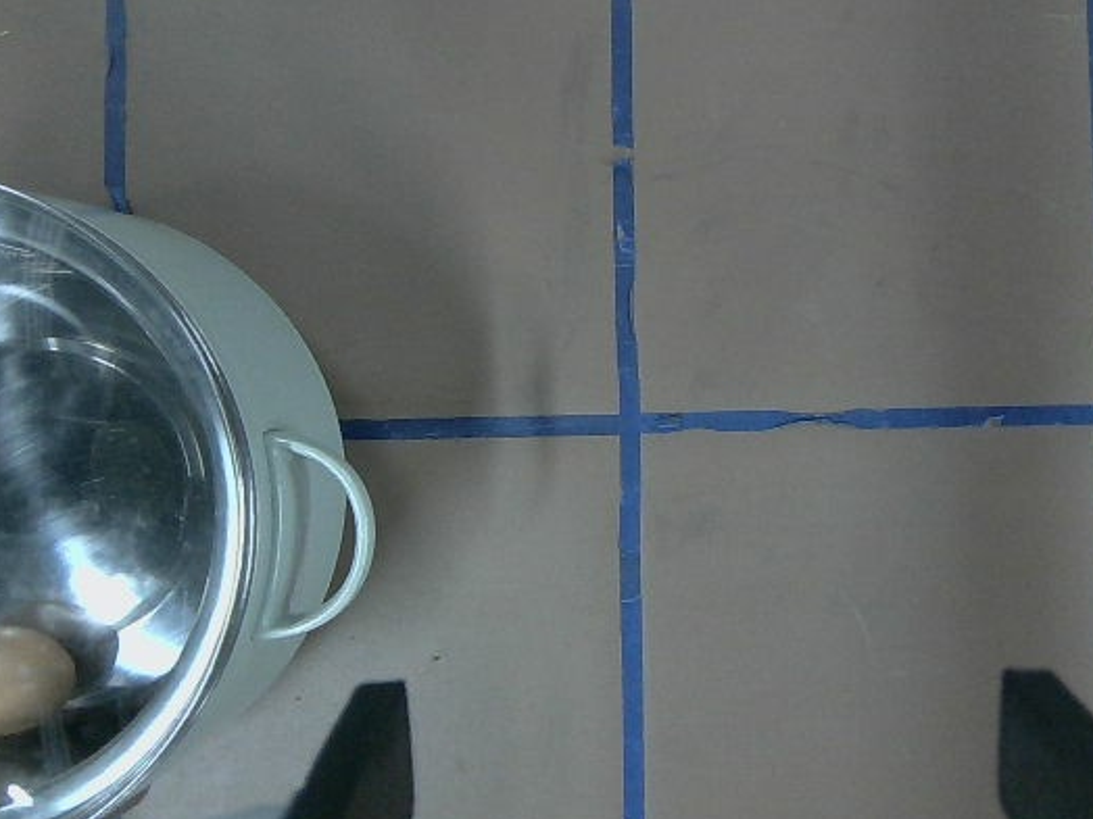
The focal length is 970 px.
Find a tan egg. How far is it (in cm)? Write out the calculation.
Location: (11, 672)
Endpoints: (14, 628), (14, 732)
Size in pixels = 732 - 628 = 104 px
Real size: about 4.0 cm
Distance from the camera = focal length * real size / size in pixels = 970 * 4.0 / 104 = 37.3 cm
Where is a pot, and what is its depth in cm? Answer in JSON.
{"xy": [155, 484], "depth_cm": 41.6}
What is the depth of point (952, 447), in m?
0.471
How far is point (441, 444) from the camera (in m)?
0.462
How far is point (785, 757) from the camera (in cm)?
46.4
